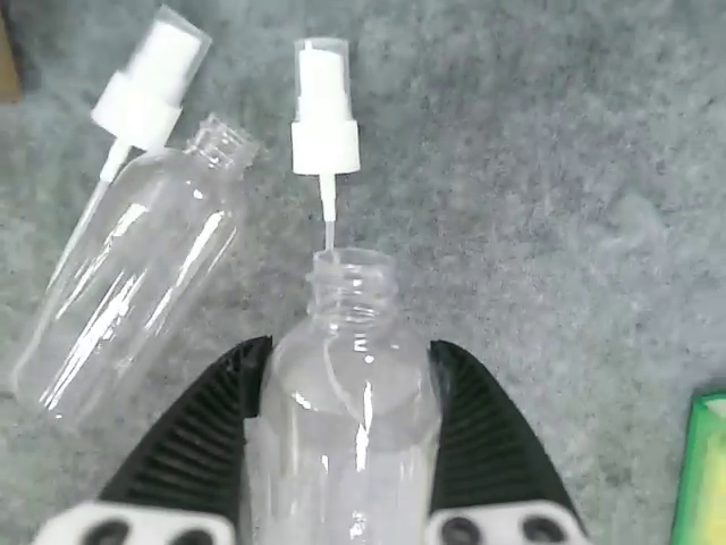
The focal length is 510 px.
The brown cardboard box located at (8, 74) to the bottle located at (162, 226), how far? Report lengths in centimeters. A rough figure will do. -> Around 7 centimeters
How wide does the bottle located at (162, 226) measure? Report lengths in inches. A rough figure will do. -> Around 2 inches
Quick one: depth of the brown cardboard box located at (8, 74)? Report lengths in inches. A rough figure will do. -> Around 7 inches
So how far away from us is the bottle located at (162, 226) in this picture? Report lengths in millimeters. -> Around 194 millimeters
